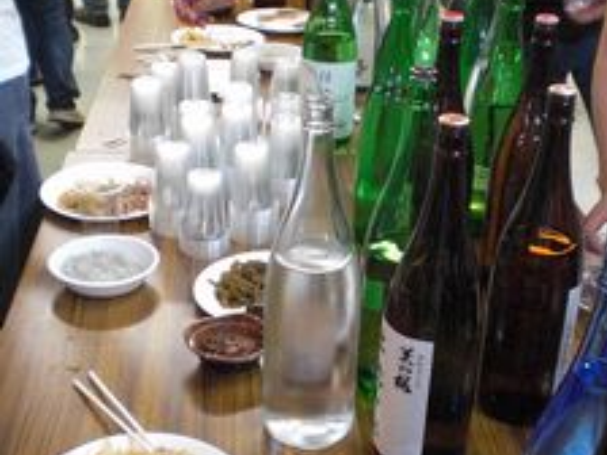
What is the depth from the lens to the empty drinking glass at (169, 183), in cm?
160.1
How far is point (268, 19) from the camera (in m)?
2.798
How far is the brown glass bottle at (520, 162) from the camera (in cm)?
144.0
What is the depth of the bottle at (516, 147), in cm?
144.0
